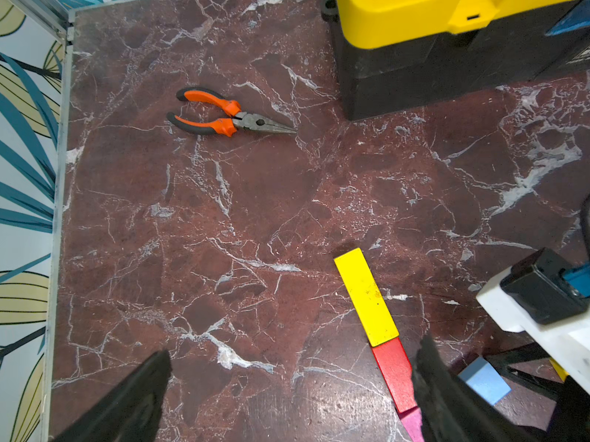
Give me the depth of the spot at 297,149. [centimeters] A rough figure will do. about 30 centimeters
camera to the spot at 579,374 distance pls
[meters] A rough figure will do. about 0.14 meters
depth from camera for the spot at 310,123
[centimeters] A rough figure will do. about 30 centimeters
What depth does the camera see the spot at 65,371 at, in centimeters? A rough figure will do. about 30 centimeters
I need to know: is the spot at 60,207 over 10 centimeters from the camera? yes
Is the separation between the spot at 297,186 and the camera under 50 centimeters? yes
